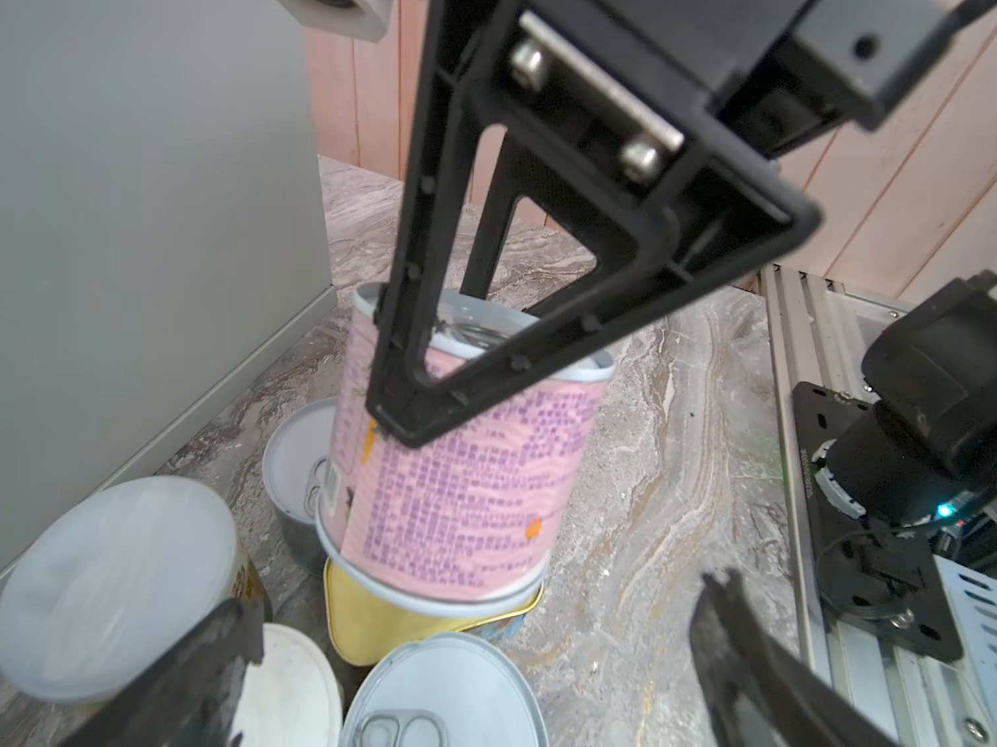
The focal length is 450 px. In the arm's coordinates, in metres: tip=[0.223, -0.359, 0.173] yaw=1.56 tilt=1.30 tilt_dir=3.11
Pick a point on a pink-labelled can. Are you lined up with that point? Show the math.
Pink-labelled can: pixel (450, 476)
Where the gripper would land if lowered vertically: (446, 734)
Gap right in the image ≈ -0.004 m
Gap up in the image ≈ 0.025 m
Image right, in the arm's axes = (cos(yaw), sin(yaw)) = (cos(1.56), sin(1.56)) = (0.011, 1.000)
Image up, in the arm's axes = (-sin(yaw), cos(yaw)) = (-1.000, 0.011)
Move = gap right × image right + gap up × image up = -0.004 × (0.011, 1.000) + 0.025 × (-1.000, 0.011) = (-0.025, -0.004) m
Goal = tip + move = (0.223, -0.359) + (-0.025, -0.004) = (0.198, -0.363) m
Distance to move = √((-0.025)² + (-0.004)²) = 0.025 m
Lined up (within 0.02 m)? 0.025 ≥ 0.02, so no
